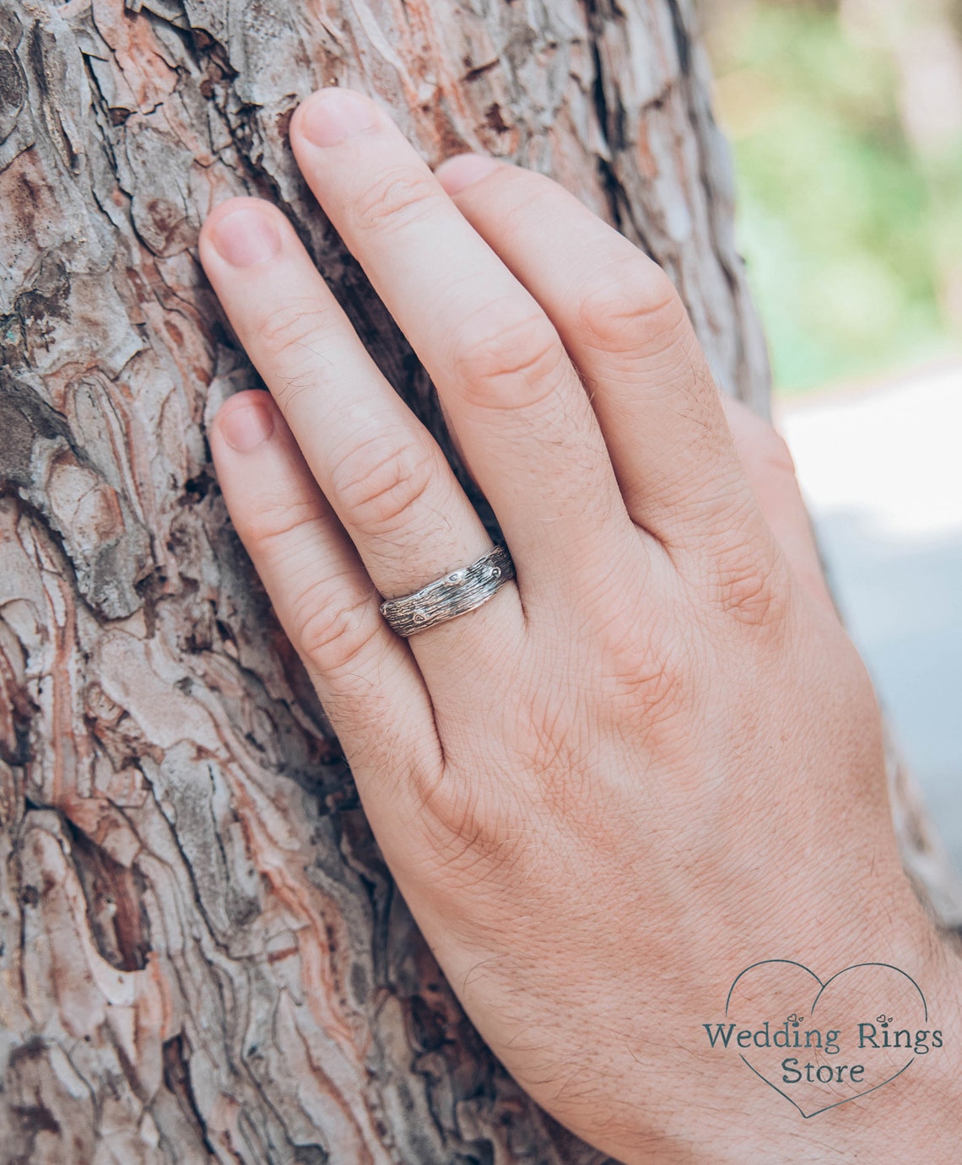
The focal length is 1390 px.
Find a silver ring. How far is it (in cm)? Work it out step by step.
Position in the image: (451, 595)
Endpoints: (388, 624), (513, 563)
Size in pixels = √((513 - 388)² + (624 - 563)²) = 139 px
Real size ≈ 2.1 cm
Depth = focal length · real size / size in pixels = 1390 · 2.1 / 139 = 21.0 cm
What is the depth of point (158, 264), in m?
0.214
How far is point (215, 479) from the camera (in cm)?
22.3
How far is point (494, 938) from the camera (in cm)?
21.7
